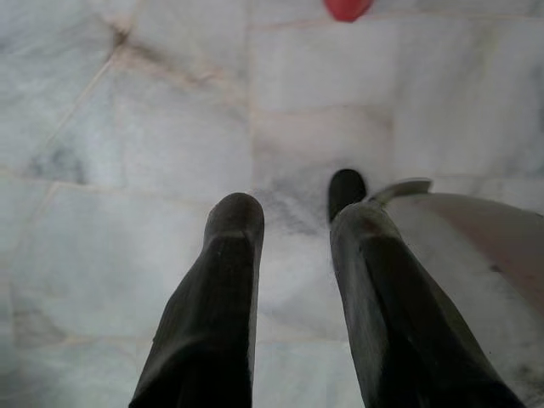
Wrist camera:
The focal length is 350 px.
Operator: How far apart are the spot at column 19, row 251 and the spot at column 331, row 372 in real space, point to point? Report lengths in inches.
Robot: around 26.2 in
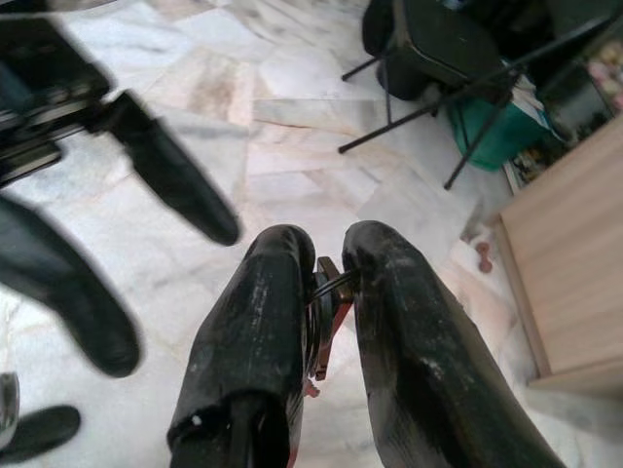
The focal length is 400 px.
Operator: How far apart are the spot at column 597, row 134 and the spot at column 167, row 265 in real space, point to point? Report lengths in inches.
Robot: around 45.8 in
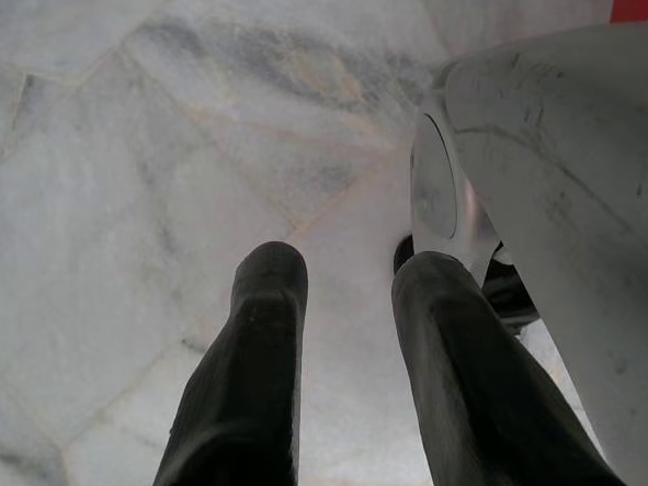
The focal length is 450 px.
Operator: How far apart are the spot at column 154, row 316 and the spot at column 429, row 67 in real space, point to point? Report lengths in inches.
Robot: around 17.7 in
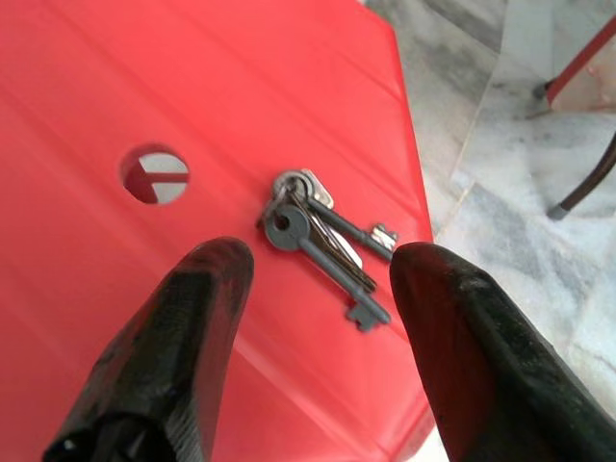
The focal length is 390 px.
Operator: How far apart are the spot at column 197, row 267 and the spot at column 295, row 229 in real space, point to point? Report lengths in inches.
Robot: around 3.8 in
